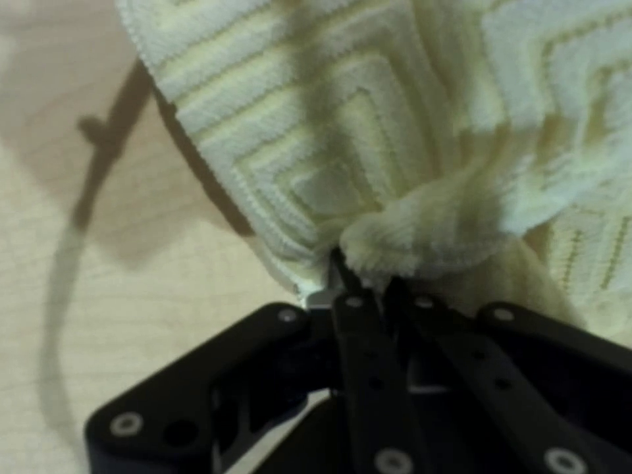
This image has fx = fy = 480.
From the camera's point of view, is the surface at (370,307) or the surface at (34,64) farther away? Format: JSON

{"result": "surface at (34,64)"}

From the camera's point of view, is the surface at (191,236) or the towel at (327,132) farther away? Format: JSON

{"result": "surface at (191,236)"}

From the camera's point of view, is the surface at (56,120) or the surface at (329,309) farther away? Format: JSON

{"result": "surface at (56,120)"}

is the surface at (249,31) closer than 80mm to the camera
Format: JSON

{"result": false}

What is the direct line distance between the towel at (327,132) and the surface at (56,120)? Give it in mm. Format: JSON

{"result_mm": 107}

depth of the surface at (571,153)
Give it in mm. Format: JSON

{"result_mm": 139}

